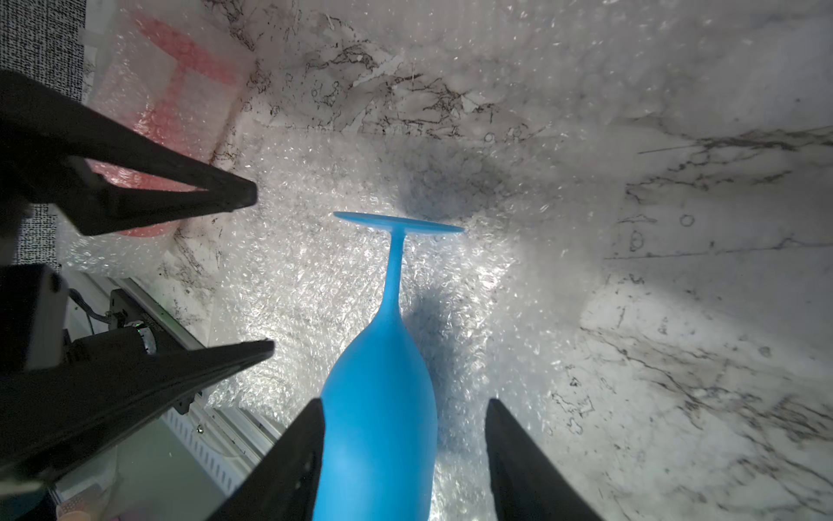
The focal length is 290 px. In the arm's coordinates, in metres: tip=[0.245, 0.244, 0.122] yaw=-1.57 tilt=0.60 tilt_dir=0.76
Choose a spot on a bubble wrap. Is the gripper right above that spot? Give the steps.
Bubble wrap: pixel (496, 285)
Where the gripper would land: (479, 326)
Offset right in the image ≈ 0.011 m
Offset up in the image ≈ 0.027 m
Image right, in the arm's axes = (cos(yaw), sin(yaw)) = (cos(-1.57), sin(-1.57)) = (0.001, -1.000)
Image up, in the arm's axes = (-sin(yaw), cos(yaw)) = (1.000, 0.001)
Move = offset right * image right + offset up * image up = 0.011 * (0.001, -1.000) + 0.027 * (1.000, 0.001) = (0.027, -0.011) m
Target = tip + move = (0.245, 0.244) + (0.027, -0.011) = (0.272, 0.233) m
Length of the move = sqrt(0.027^2 + (-0.011)^2) = 0.029 m
Lined up (within 0.02 m)? 0.029 >= 0.02, so no
